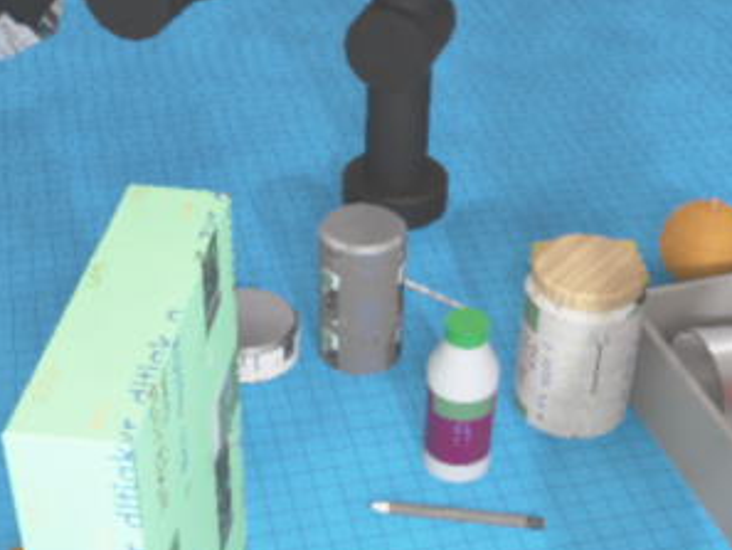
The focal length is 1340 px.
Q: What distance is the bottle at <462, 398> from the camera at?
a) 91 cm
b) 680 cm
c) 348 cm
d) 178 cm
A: a) 91 cm
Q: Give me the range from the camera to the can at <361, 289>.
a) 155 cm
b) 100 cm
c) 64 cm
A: b) 100 cm
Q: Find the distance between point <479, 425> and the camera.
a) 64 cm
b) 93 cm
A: b) 93 cm
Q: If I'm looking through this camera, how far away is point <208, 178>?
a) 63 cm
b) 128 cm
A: b) 128 cm
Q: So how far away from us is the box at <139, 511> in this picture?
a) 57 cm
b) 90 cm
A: a) 57 cm
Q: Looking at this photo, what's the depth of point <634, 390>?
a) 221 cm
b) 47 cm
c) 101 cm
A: c) 101 cm
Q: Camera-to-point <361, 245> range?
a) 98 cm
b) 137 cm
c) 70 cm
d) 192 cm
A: a) 98 cm
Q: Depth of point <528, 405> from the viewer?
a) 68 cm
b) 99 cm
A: b) 99 cm
